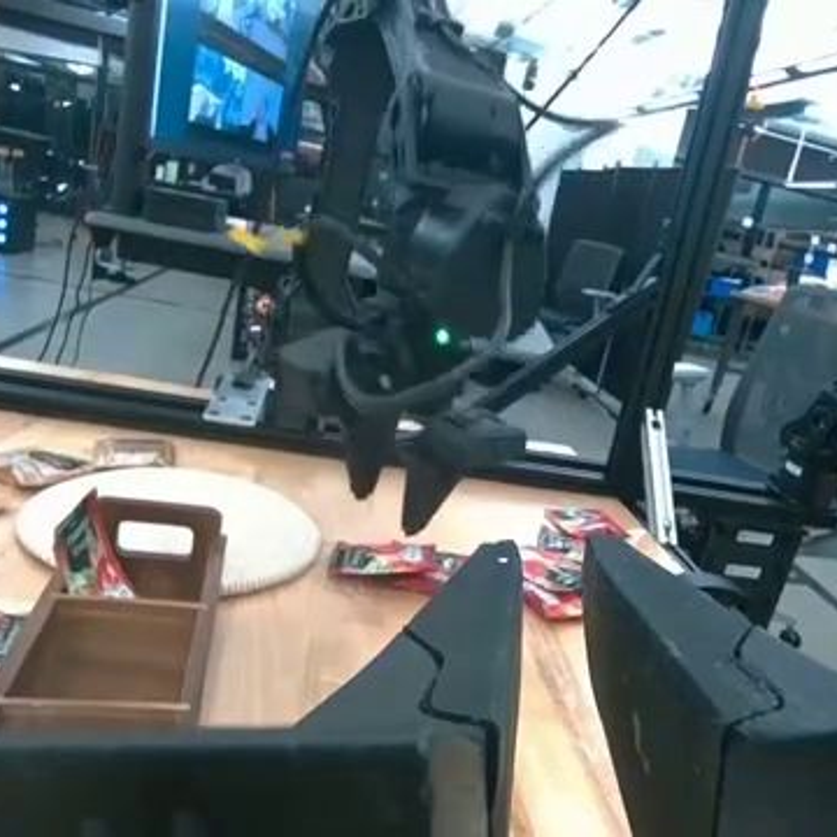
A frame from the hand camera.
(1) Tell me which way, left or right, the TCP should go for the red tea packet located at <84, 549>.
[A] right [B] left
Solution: B
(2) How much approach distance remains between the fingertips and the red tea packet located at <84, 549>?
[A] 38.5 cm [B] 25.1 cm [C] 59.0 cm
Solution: B
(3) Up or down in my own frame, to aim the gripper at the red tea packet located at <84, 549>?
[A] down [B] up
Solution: A
